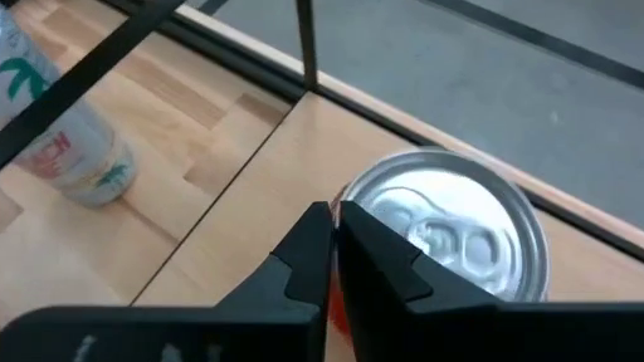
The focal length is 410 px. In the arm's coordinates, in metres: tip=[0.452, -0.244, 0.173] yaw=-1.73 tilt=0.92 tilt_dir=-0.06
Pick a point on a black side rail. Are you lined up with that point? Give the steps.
Black side rail: at (302, 5)
Where the gripper would land if it went straight down: (354, 326)
Error right in the picture ≈ -0.016 m
Error up in the picture ≈ 0.139 m
Picture right, in the arm's axes = (cos(yaw), sin(yaw)) = (cos(-1.73), sin(-1.73)) = (-0.159, -0.987)
Picture up, in the arm's axes = (-sin(yaw), cos(yaw)) = (0.987, -0.159)
Move = error right * picture right + error up * picture up = -0.016 * (-0.159, -0.987) + 0.139 * (0.987, -0.159) = (0.140, -0.006) m
Goal = tip + move = (0.452, -0.244) + (0.140, -0.006) = (0.592, -0.250) m
Length of the move = sqrt(0.140^2 + (-0.006)^2) = 0.140 m
Lined up (within 0.02 m)? 0.140 >= 0.02, so no
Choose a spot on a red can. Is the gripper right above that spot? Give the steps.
Red can: at (443, 238)
Where the gripper would land if it went straight down: (354, 326)
Error right in the picture ≈ 0.028 m
Error up in the picture ≈ 0.000 m
Picture right, in the arm's axes = (cos(yaw), sin(yaw)) = (cos(-1.73), sin(-1.73)) = (-0.159, -0.987)
Picture up, in the arm's axes = (-sin(yaw), cos(yaw)) = (0.987, -0.159)
Move = error right * picture right + error up * picture up = 0.028 * (-0.159, -0.987) + 0.000 * (0.987, -0.159) = (-0.004, -0.028) m
Goal = tip + move = (0.452, -0.244) + (-0.004, -0.028) = (0.448, -0.272) m
Length of the move = sqrt((-0.004)^2 + (-0.028)^2) = 0.028 m
Lined up (within 0.02 m)? 0.028 >= 0.02, so no
